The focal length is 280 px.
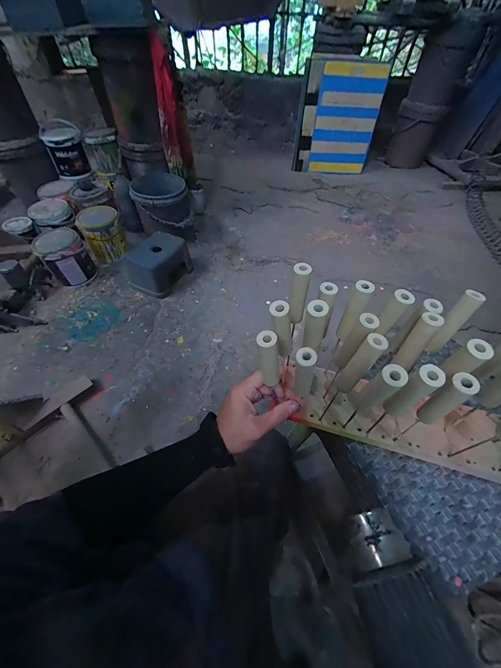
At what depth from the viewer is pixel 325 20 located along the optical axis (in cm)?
170.3

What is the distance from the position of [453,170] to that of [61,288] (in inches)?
105.93

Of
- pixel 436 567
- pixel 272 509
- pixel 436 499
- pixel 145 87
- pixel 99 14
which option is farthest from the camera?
pixel 145 87

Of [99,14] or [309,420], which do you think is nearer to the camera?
[309,420]

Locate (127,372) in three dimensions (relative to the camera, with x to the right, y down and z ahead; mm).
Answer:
(-450, 142, 1024)

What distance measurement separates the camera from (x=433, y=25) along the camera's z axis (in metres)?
1.775

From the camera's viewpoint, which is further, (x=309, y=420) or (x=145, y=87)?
(x=145, y=87)

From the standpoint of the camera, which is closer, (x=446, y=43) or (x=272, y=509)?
(x=272, y=509)

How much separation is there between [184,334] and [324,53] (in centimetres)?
208.0

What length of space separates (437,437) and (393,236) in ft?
4.892

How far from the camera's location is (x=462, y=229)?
1562mm

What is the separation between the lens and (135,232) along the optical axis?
167.5 centimetres

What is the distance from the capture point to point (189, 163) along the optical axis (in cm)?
157.9

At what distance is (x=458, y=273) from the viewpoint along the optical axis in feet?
4.244

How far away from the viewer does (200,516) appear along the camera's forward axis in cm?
44.6

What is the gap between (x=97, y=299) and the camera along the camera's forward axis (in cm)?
127.7

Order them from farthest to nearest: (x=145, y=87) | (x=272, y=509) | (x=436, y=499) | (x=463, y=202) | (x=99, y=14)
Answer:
(x=463, y=202), (x=145, y=87), (x=99, y=14), (x=272, y=509), (x=436, y=499)

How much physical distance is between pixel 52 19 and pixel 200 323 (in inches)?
52.47

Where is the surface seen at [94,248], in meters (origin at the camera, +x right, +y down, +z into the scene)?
(-0.761, -0.418, 1.366)

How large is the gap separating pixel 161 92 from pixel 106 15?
26.6 centimetres

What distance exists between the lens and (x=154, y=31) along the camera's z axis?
3.514ft

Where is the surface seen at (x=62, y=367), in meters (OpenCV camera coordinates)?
(-0.696, 0.125, 1.037)

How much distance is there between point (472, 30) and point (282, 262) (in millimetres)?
1810
